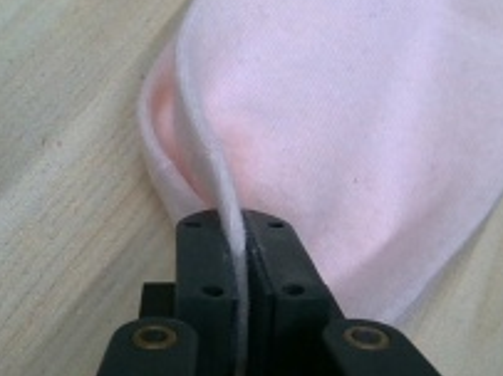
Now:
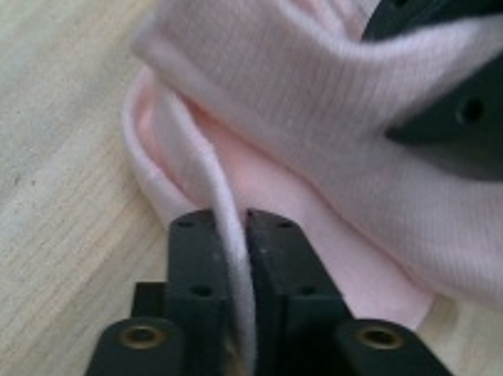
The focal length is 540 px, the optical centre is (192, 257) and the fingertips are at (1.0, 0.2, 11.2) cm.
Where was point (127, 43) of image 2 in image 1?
[147, 8]
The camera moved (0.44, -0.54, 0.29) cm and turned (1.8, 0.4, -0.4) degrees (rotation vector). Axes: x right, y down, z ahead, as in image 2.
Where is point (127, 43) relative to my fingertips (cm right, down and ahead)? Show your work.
Match in image 1: (147, 8)
Lens distortion: small
Without the rotation = (147, 8) rotated by (-1.8, -0.4, 0.4) degrees = (146, 28)
Parallax in x = 146 - 127 = 19 px
Pixels from centre = 146 - 192 = -46 px
Depth = (focal length * move right - pixels from centre * move ahead) / parallax = (540 * 0.44 - (-46) * 0.29) / 19 = (237.6 - (-13.34)) / 19 = 250.94 / 19 = 13.2 cm
Right of the camera = (x - centre x) * depth / focal length = (127 - 192) * 13.2 / 540 = -1.6 cm
Down from the camera = (y - centre y) * depth / focal length = (43 - 257) * 13.2 / 540 = -5.2 cm
Offset = (right, down, depth) - fingertips = (-1.6, -5.2, 13.2) - (1.0, 0.2, 11.2) = (-2.6, -5.4, 2.0) cm
Between the fingers? no
